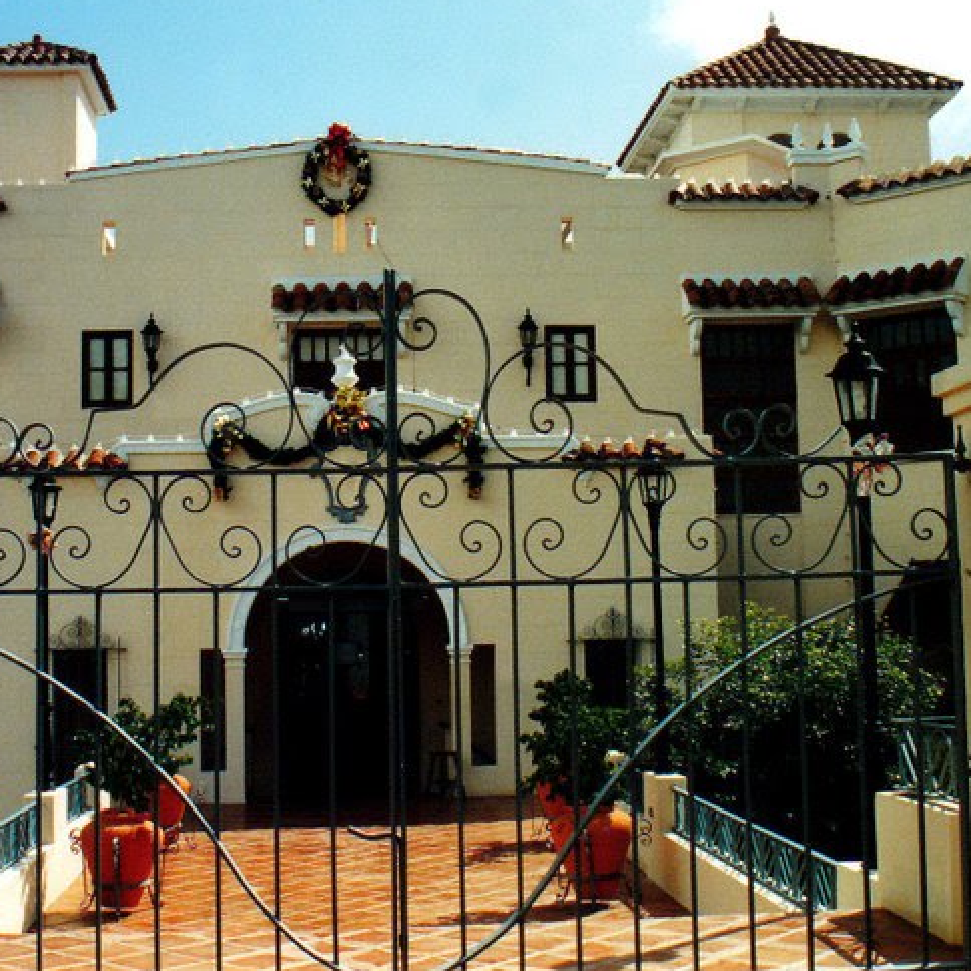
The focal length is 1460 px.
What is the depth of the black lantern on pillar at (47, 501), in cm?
587.1
